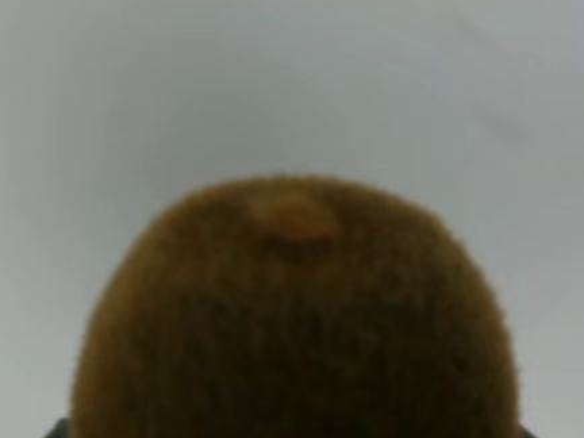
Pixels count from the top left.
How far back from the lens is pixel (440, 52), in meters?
0.202 m.
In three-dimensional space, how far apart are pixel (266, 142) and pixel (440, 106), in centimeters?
4.4 cm.
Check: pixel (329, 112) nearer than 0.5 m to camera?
Yes.
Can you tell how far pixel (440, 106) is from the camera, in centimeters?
20.5 cm.
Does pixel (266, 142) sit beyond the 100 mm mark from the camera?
Yes.
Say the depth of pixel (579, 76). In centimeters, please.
21.1 cm.
